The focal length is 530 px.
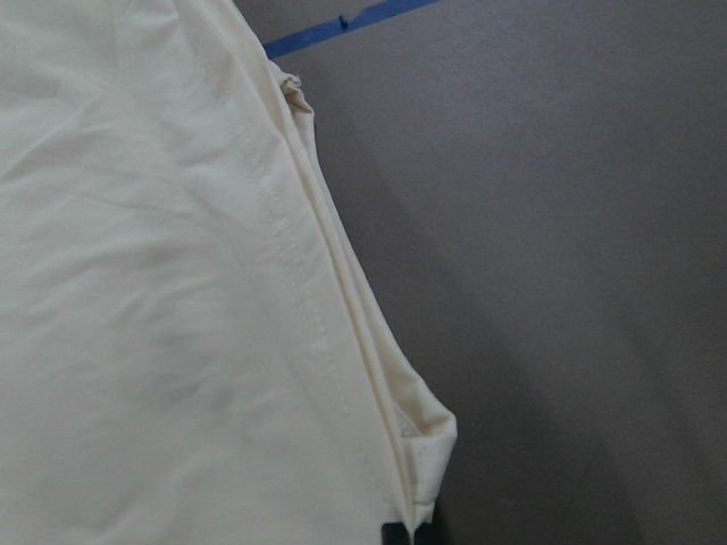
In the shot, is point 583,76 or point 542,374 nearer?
point 542,374

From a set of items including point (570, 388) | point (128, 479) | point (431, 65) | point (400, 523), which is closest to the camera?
point (400, 523)

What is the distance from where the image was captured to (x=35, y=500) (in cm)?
23.1

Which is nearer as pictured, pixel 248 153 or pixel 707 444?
pixel 707 444

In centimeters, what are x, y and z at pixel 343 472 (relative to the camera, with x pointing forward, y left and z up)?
(20.1, 0.8, -7.8)

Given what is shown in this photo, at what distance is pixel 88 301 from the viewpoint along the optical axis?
0.254 metres

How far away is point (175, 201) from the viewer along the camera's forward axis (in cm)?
25.4

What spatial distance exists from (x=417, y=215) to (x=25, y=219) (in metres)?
0.198

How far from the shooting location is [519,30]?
0.245 metres

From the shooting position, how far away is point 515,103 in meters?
0.236

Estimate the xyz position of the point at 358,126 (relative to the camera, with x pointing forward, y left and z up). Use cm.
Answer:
(24.8, 0.3, 6.8)

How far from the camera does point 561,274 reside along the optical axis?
21.4cm

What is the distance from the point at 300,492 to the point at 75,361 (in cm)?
12.4

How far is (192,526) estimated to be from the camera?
0.217 meters

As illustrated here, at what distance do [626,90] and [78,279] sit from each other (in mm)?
269

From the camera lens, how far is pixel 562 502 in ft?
0.631

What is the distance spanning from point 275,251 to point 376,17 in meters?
0.131

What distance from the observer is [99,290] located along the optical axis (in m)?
0.254

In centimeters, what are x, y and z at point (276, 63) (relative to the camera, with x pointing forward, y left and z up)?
(26.4, 4.4, 10.5)

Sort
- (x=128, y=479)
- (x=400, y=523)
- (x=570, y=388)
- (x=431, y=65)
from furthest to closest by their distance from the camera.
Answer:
(x=431, y=65), (x=128, y=479), (x=570, y=388), (x=400, y=523)

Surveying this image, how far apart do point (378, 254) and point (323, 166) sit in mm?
51

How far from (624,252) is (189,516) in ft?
0.685

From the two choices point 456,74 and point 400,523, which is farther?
point 456,74
